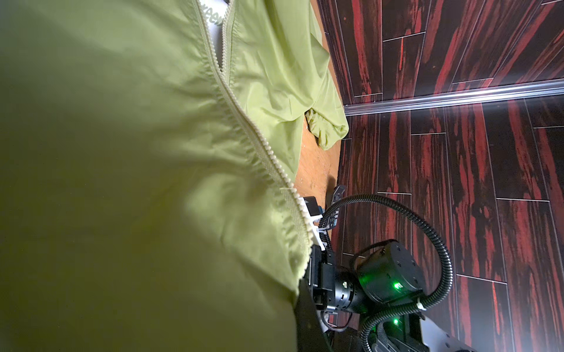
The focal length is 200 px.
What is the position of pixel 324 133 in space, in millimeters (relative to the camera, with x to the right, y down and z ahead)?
(82, -105, 477)

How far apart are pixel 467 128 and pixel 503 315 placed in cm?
54.4

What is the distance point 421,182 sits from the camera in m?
0.703

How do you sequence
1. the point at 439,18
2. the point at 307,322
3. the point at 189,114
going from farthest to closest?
the point at 439,18 → the point at 189,114 → the point at 307,322

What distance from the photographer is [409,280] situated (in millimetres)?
217

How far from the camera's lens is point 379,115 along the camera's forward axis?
0.851m

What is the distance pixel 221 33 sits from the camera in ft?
0.666

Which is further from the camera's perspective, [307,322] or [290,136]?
[290,136]

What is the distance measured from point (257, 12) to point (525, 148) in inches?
34.25

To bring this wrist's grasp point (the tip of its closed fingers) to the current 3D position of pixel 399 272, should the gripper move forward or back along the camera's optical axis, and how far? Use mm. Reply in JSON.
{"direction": "forward", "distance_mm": 124}

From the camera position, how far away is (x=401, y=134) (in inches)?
30.94

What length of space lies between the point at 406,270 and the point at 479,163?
0.669 m

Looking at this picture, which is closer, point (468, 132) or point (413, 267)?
point (413, 267)

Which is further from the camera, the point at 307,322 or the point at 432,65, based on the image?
the point at 432,65

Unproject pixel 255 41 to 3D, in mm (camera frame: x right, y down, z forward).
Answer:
(-42, -156, 239)

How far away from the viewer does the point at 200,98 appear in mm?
105

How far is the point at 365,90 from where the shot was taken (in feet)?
2.607

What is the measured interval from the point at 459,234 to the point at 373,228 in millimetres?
248

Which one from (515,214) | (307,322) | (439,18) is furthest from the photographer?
(515,214)

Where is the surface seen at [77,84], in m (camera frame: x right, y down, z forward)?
(-0.078, -0.033, 0.072)

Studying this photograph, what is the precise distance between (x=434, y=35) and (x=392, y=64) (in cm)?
12.8

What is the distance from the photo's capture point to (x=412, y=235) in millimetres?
662

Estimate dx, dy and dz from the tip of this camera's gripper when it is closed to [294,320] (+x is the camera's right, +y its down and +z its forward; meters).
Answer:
(0.002, -0.002, -0.021)

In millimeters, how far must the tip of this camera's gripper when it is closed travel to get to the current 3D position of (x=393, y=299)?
195

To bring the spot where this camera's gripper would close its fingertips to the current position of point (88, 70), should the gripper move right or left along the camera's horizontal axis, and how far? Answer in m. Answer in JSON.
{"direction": "left", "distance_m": 0.076}

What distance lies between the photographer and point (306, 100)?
0.313 m

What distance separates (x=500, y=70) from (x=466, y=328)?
2.415ft
